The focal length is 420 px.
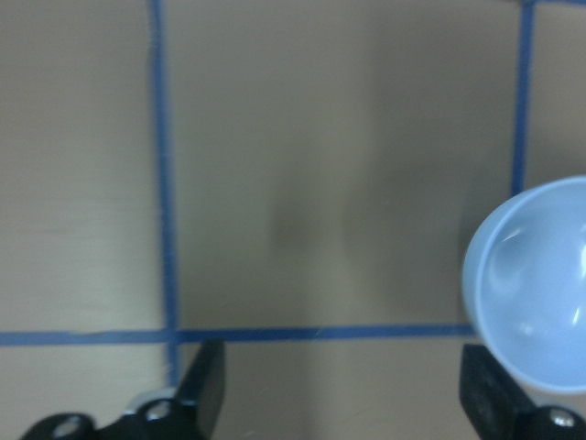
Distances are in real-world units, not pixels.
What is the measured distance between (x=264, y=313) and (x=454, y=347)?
0.136 metres

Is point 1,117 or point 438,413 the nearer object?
point 1,117

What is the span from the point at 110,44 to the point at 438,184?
0.721 feet

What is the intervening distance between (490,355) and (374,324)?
0.150 m

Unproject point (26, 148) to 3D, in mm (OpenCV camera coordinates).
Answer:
(-158, -43, 248)

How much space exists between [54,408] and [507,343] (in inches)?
11.73

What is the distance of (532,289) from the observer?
296 mm

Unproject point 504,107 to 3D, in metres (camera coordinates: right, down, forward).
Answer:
(0.139, -0.076, 0.282)

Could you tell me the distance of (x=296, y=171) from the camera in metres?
0.268

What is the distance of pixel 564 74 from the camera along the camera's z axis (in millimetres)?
285

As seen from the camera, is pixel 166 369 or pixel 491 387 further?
pixel 166 369

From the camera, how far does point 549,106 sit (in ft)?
0.940

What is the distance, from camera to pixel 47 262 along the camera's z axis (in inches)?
10.14

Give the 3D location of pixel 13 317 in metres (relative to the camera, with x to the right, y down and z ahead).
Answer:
(-0.172, 0.058, 0.258)

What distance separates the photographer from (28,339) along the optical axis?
26.0 cm

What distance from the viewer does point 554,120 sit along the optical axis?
0.288m

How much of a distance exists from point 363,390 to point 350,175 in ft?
0.485

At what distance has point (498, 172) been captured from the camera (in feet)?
0.939

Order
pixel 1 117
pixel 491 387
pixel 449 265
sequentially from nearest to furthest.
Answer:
1. pixel 491 387
2. pixel 1 117
3. pixel 449 265

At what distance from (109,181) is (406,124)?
7.45 inches

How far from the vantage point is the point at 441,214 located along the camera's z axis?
11.19 inches

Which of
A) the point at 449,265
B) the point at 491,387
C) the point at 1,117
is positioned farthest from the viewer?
the point at 449,265
